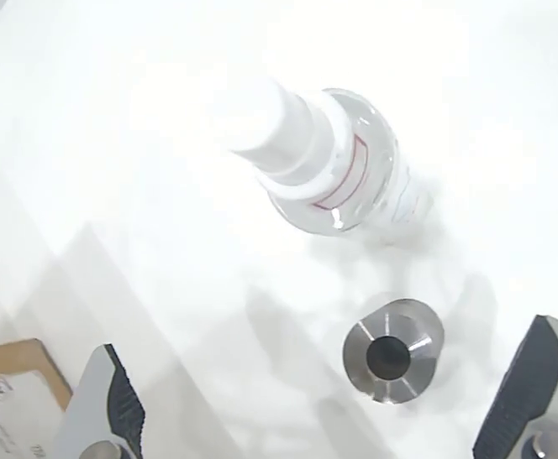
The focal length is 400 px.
<question>distance from camera to pixel <287, 47>?
1) 23.0 cm
2) 2.5 cm
3) 11.0 cm
4) 5.3 cm</question>
<answer>1</answer>
<question>Pixel <94, 158> or pixel <529, 28>: which one is nearer the camera?
1) pixel <529, 28>
2) pixel <94, 158></question>
<answer>1</answer>
<question>is pixel <533, 440> closer than 9 cm to the camera
1) Yes
2) No</question>
<answer>1</answer>
<question>What's the distance between pixel <94, 158> and pixel <136, 13>?
1) 3.1 cm
2) 6.3 cm
3) 9.1 cm
4) 4.4 cm</question>
<answer>3</answer>
<question>Which is the closer of the two, pixel <312, 118> or pixel <136, 13>?
1) pixel <136, 13>
2) pixel <312, 118></question>
<answer>2</answer>
